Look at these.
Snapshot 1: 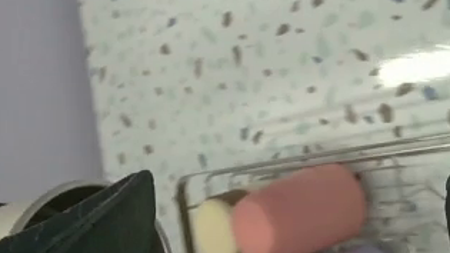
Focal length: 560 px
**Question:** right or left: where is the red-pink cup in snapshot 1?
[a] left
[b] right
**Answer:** b

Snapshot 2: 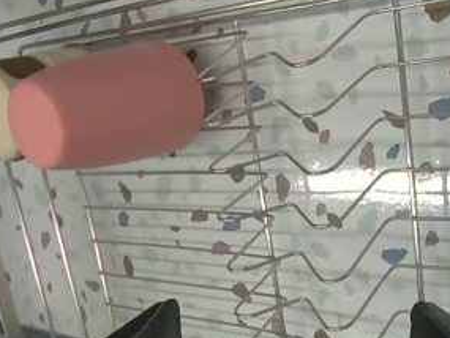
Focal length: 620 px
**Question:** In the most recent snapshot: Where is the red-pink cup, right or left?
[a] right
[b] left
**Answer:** b

